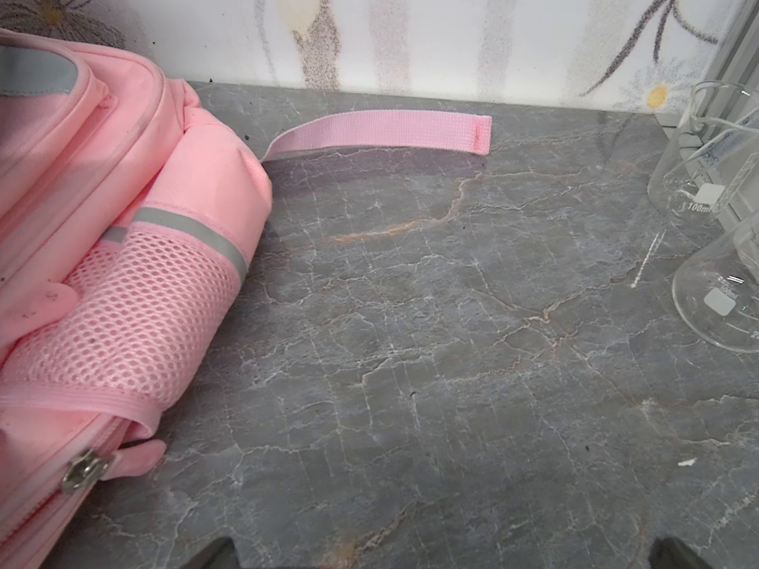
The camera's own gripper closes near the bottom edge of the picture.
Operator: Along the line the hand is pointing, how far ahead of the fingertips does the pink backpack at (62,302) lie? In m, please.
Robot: 0.085m
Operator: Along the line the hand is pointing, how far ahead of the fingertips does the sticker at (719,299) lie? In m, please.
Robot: 0.162m
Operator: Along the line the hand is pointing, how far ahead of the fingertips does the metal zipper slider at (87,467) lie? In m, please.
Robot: 0.041m
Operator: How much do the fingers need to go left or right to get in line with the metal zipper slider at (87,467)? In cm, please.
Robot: left: 11.8cm
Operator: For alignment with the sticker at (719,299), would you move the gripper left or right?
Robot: right
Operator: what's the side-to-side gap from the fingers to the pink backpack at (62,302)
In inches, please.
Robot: left: 5.9in
